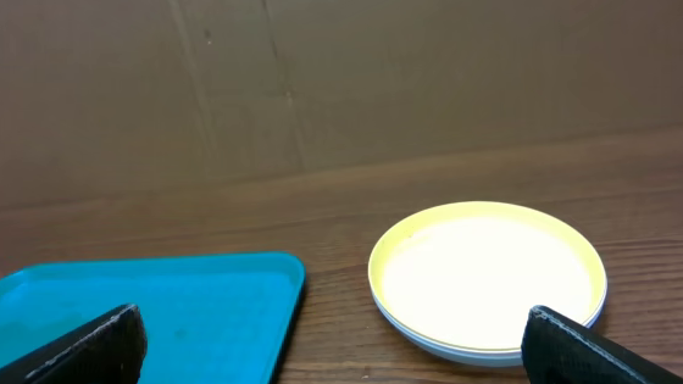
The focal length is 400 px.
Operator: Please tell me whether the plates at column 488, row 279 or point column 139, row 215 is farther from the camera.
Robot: Point column 139, row 215
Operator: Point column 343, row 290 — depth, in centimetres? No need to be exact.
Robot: 38 centimetres
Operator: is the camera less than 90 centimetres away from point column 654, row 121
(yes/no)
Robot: Yes
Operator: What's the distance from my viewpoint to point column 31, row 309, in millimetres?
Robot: 443 millimetres
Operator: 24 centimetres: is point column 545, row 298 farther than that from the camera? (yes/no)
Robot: Yes
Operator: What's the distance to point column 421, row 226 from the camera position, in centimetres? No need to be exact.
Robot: 42 centimetres
